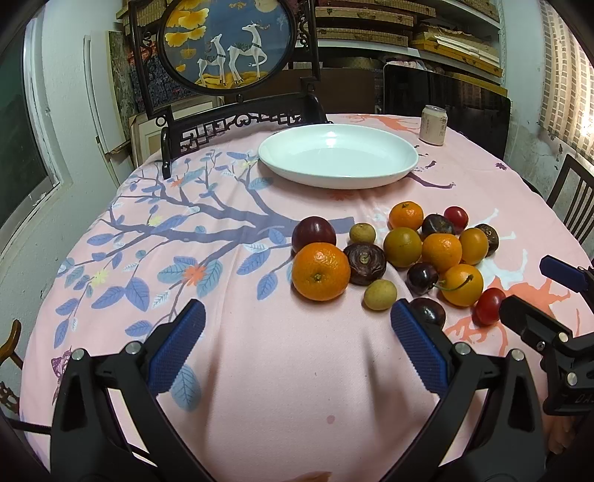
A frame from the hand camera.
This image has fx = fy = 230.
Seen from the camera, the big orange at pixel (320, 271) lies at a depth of 16.3 cm.
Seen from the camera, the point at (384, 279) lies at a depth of 18.3 cm.
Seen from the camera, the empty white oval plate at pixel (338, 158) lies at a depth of 36.6 cm.
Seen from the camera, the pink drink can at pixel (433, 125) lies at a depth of 40.9 cm.
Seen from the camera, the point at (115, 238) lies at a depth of 26.0 cm.
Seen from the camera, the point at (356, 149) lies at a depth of 39.3 cm.
